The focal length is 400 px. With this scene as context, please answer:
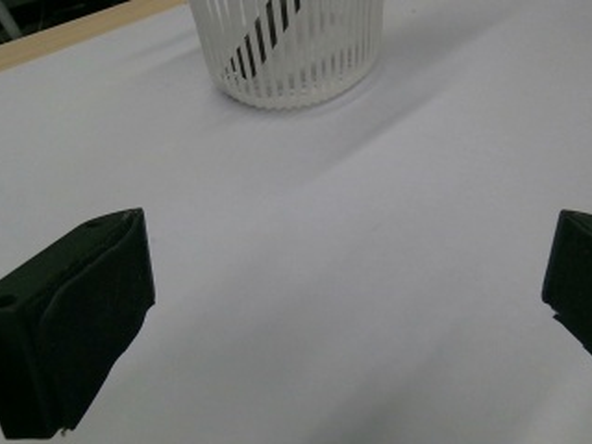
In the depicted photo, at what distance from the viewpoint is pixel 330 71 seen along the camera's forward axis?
9.93 inches

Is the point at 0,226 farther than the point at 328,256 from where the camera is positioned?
Yes

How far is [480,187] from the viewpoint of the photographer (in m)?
0.211

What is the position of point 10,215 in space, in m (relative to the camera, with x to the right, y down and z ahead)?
(-0.152, -0.003, 0.221)

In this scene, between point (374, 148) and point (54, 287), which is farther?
point (374, 148)

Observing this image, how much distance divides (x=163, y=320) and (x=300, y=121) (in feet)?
0.480

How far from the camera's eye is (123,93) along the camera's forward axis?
0.952ft

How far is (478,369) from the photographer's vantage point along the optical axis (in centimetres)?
15.2

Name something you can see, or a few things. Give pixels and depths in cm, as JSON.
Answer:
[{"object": "basket", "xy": [289, 50], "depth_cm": 22.8}]

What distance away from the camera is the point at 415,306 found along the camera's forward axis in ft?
0.561

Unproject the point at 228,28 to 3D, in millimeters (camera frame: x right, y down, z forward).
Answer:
(-38, -108, 227)

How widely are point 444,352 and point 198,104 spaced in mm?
216

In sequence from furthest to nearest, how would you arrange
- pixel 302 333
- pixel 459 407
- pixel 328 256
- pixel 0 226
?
pixel 0 226, pixel 328 256, pixel 302 333, pixel 459 407

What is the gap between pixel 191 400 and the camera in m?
0.154

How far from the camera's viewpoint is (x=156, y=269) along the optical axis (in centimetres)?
19.3

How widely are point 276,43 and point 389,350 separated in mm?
172

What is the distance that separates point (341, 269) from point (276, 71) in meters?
0.127

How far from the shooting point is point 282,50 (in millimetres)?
227
